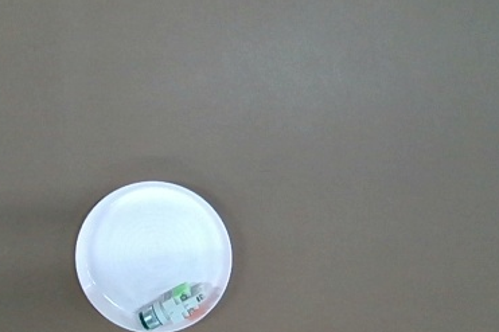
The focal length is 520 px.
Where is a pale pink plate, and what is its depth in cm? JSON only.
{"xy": [148, 233], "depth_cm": 61.9}
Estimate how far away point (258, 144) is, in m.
0.61
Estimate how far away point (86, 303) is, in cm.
63.5
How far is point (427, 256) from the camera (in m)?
0.63
